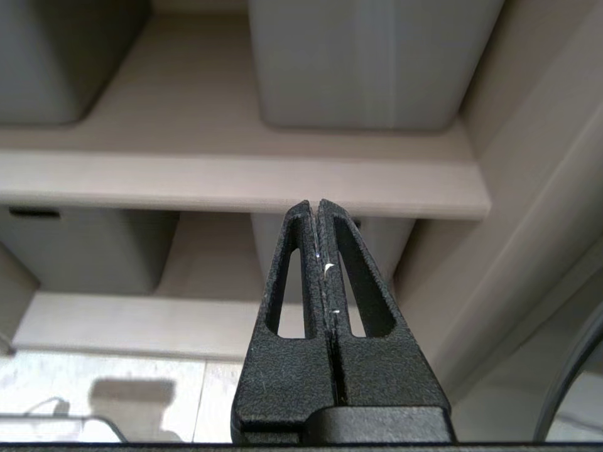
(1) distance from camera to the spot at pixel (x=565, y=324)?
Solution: 35.1 cm.
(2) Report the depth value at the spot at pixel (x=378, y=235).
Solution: 62.6 cm.
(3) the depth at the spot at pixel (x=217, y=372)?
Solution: 75.0 cm.
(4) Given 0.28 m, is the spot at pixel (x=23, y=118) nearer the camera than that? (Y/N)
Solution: N.
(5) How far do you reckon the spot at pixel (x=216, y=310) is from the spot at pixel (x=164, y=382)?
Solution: 16.1 cm.
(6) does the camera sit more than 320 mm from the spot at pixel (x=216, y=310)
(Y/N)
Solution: Y.
